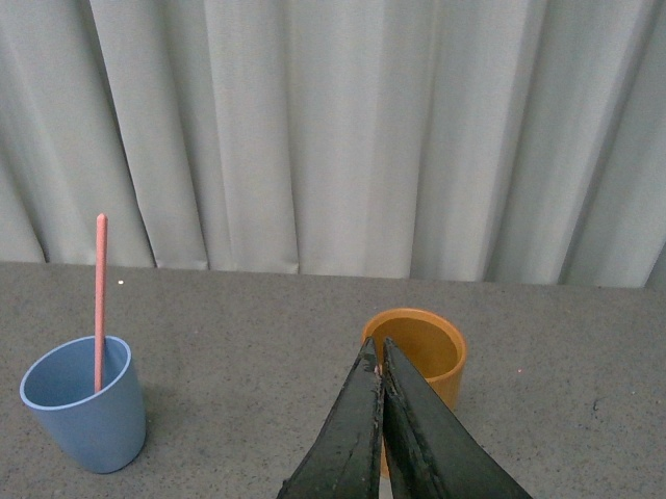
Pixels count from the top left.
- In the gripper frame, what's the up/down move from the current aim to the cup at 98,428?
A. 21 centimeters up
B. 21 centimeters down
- B
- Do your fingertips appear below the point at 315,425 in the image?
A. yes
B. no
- B
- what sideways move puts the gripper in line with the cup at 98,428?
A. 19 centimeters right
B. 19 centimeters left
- B
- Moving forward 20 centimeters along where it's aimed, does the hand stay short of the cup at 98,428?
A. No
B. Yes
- A
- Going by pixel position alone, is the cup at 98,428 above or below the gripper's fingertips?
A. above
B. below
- B
